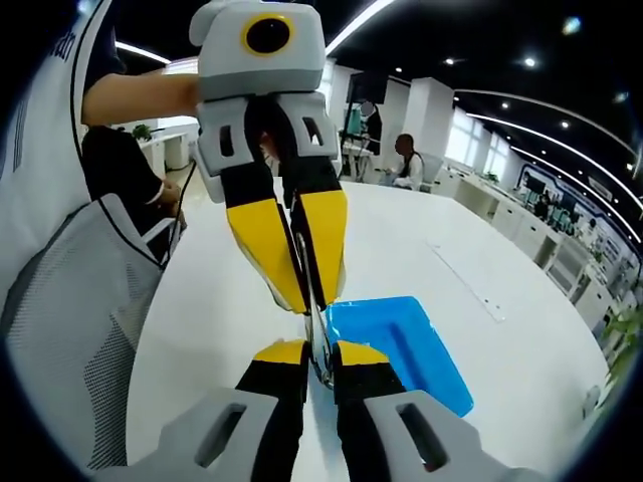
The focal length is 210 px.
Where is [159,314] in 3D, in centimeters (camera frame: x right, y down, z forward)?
(-22.2, 9.4, 21.4)

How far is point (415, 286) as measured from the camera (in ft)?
1.171

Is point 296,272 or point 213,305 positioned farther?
point 213,305

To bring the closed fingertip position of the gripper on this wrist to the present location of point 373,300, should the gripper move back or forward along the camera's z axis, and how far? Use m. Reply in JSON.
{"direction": "forward", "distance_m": 0.117}

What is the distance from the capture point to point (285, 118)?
4.10 inches

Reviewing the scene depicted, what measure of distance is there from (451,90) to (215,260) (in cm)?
494.9

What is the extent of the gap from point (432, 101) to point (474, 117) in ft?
6.783

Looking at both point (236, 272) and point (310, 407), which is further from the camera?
point (236, 272)

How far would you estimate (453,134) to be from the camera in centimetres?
393.1

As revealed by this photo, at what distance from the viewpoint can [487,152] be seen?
14.005 feet

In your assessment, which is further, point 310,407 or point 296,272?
point 310,407

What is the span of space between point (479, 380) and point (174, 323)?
0.425 m

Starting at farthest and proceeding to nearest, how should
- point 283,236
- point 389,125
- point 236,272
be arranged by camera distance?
1. point 389,125
2. point 236,272
3. point 283,236

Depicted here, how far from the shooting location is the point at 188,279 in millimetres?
281

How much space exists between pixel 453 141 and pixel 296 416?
5717 mm

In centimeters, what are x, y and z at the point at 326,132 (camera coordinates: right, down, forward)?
(0.1, -6.3, 10.5)

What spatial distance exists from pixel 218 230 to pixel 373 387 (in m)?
0.430

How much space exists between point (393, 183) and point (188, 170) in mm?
3456

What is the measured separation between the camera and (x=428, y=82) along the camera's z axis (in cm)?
281.5

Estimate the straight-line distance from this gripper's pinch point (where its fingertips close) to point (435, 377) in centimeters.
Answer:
16.5

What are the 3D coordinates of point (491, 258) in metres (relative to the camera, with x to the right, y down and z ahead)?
(0.523, 0.040, 0.508)

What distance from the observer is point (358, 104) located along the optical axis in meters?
1.674

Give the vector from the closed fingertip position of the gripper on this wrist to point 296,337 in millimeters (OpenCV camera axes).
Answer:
(-36, 51, 116)

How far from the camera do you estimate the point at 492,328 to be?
27.7cm

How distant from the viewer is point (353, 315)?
24.3cm

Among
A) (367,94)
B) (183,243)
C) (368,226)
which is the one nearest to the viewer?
(183,243)

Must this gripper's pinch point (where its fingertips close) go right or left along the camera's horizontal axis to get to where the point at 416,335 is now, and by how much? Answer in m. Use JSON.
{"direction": "right", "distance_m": 0.114}
